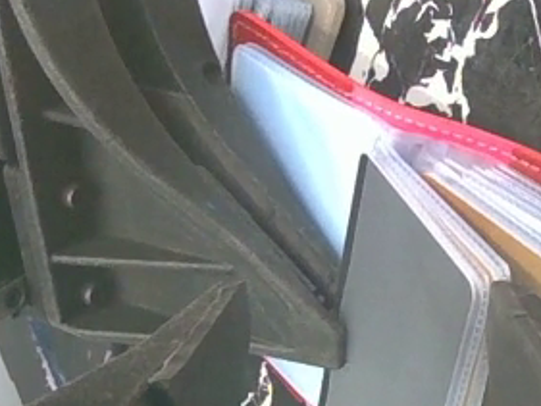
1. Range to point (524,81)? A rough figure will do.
20 centimeters.
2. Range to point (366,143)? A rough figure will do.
20 centimeters.
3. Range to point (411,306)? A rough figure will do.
18 centimeters.
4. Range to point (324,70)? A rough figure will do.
21 centimeters.
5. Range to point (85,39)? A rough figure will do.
20 centimeters.
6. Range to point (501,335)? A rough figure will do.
13 centimeters.
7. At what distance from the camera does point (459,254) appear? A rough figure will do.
16 centimeters.
